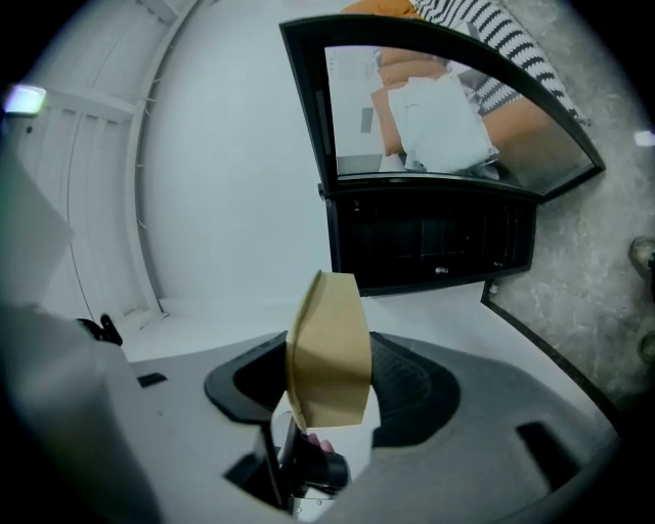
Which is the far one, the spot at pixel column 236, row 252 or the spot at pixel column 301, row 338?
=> the spot at pixel column 236, row 252
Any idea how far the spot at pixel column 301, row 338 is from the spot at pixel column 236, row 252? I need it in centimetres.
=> 102.8 cm
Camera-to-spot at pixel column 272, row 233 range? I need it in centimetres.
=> 87.6 cm
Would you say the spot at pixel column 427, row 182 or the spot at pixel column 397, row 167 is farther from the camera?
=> the spot at pixel column 397, row 167
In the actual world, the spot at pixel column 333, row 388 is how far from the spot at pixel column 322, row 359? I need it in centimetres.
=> 2.2 cm
